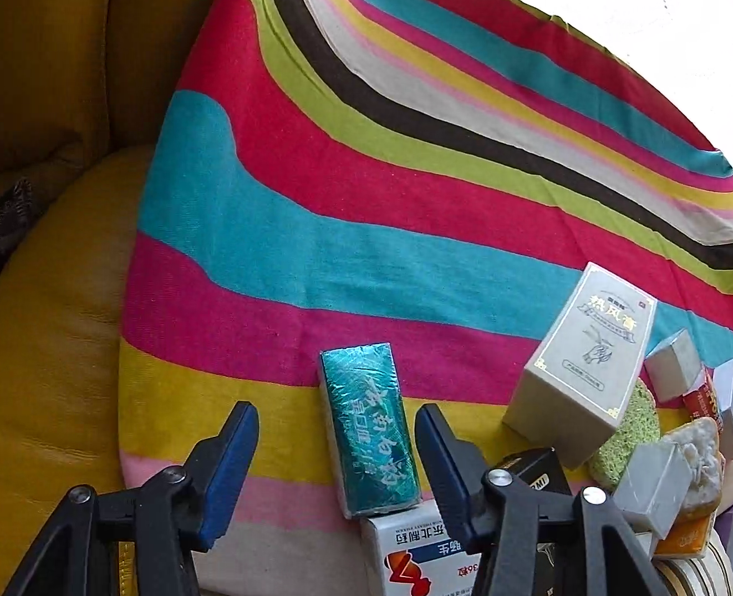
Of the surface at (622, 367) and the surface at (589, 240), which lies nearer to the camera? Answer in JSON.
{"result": "surface at (622, 367)"}
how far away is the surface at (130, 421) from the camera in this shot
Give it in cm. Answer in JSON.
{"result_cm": 10.8}
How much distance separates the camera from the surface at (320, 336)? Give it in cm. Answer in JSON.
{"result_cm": 16.8}
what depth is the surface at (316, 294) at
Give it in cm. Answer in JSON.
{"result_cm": 17.8}
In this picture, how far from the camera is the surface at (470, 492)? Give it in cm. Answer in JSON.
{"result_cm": 7.1}
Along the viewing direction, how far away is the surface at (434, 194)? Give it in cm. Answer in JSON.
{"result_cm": 23.4}
